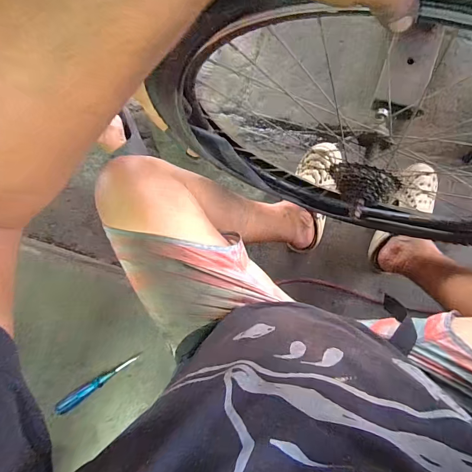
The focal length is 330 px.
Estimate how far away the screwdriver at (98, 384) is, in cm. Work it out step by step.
Edges: (60, 414), (139, 354)
Real size across the view: about 20.7 cm
Apparent size = sqrt((139 - 60)^2 + (414 - 354)^2) = 99 px
Distance from the camera = focal length * real size / apparent size = 330 * 20.7 / 99 = 69.0 cm
